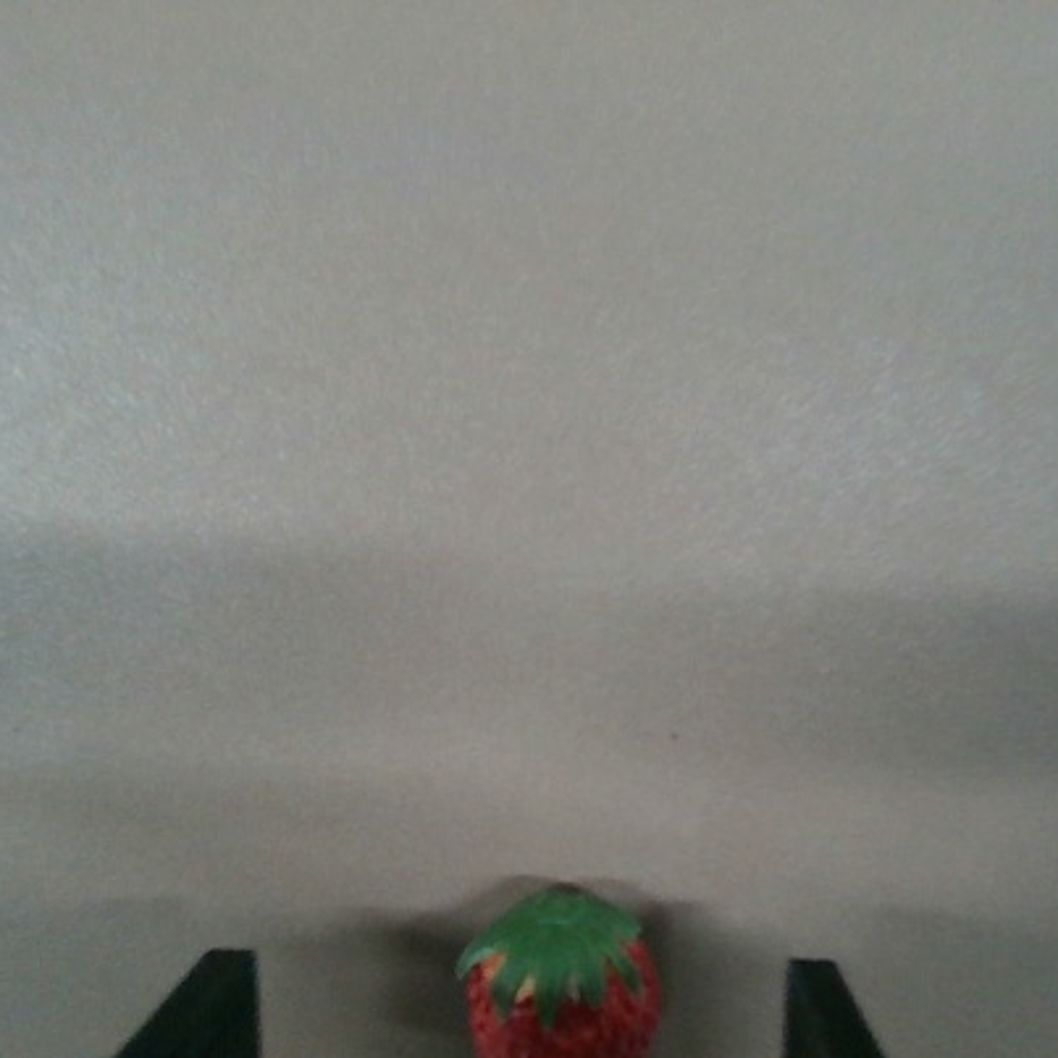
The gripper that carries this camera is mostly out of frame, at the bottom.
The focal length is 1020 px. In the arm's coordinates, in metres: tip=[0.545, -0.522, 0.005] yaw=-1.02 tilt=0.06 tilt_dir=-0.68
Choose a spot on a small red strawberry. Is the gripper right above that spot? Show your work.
Small red strawberry: at (563, 983)
Going straight down, the gripper lands at: (521, 1025)
Offset right in the picture ≈ 0.006 m
Offset up in the picture ≈ 0.010 m
Picture right, in the arm's axes = (cos(yaw), sin(yaw)) = (cos(-1.02), sin(-1.02)) = (0.523, -0.852)
Picture up, in the arm's axes = (-sin(yaw), cos(yaw)) = (0.852, 0.523)
Move = offset right × picture right + offset up × picture up = 0.006 × (0.523, -0.852) + 0.010 × (0.852, 0.523) = (0.012, 0.000) m
Goal = tip + move = (0.545, -0.522) + (0.012, 0.000) = (0.557, -0.522) m
Length of the move = √(0.012² + 0.000²) = 0.012 m
Lined up (within 0.02 m)? 0.012 < 0.02, so yes
